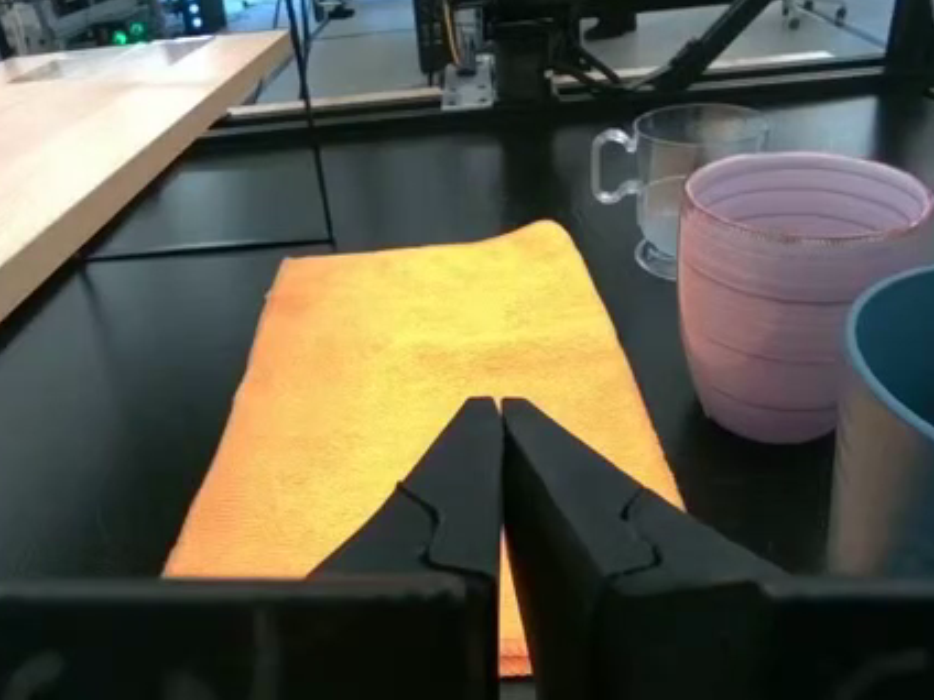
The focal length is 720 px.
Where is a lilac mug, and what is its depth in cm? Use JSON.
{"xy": [769, 241], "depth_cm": 24.3}
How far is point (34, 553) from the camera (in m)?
0.293
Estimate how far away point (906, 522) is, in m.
0.135
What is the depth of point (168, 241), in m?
0.552
